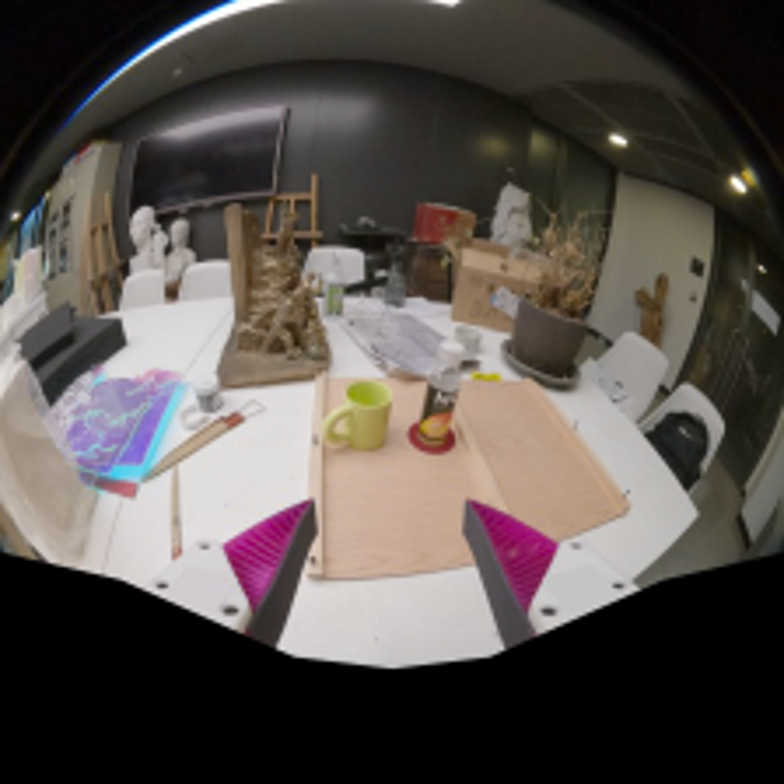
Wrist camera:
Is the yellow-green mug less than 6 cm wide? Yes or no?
no
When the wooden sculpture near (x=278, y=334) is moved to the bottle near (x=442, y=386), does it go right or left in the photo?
right
